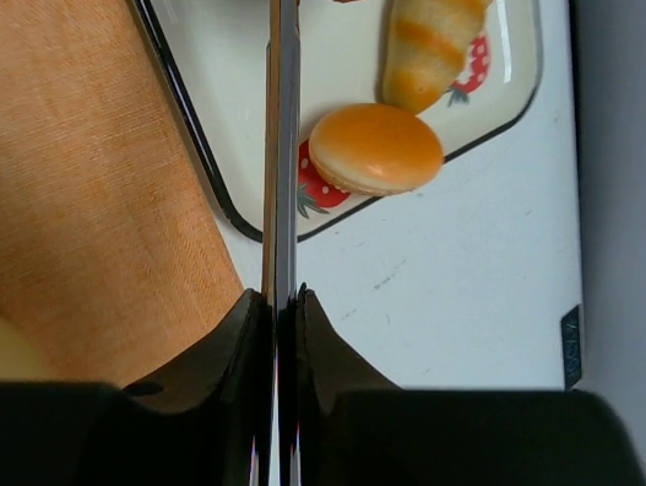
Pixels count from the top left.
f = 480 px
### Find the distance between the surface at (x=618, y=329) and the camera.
50.7cm

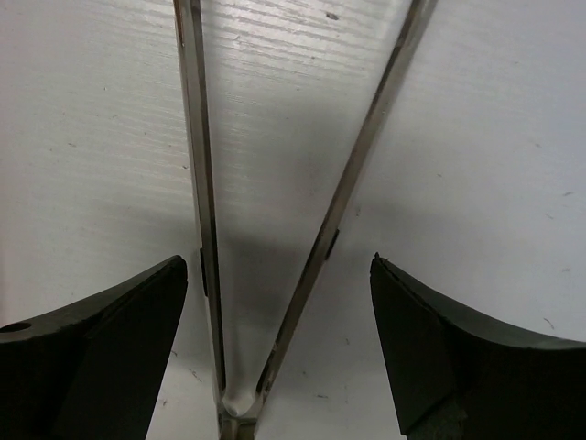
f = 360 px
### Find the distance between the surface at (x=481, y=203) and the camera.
14.8cm

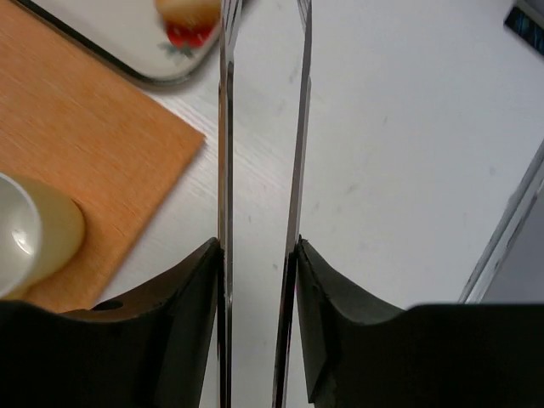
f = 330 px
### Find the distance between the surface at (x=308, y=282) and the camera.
10.0cm

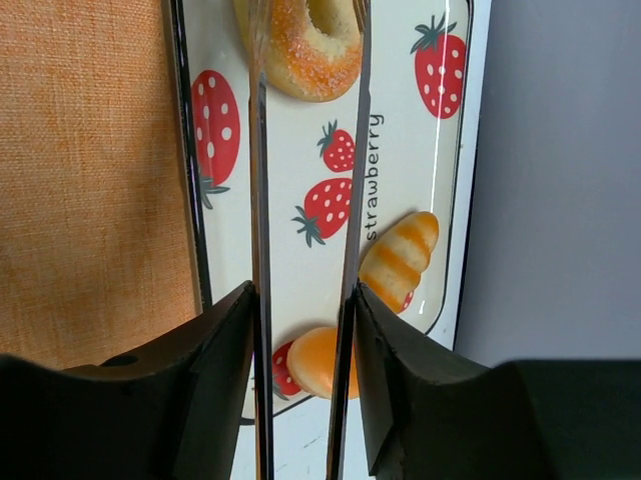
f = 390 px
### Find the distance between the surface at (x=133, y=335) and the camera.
22.7cm

